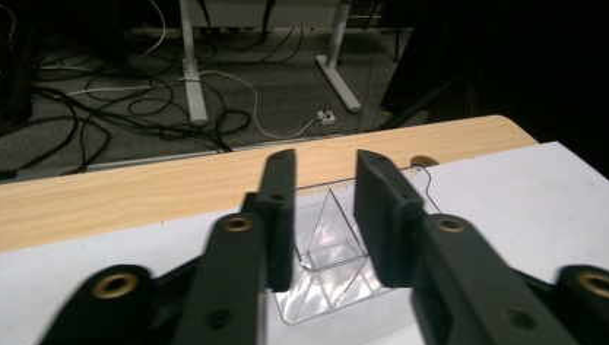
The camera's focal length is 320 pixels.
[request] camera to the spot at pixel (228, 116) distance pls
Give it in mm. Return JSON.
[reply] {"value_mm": 1415}
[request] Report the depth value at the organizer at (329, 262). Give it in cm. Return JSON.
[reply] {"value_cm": 30.1}
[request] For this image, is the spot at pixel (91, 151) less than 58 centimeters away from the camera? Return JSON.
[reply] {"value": false}
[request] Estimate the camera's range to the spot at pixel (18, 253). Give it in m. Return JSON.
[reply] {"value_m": 0.262}
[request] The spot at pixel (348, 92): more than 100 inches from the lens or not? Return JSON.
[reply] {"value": false}
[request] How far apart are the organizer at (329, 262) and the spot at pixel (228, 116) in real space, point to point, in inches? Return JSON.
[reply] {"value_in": 48.0}
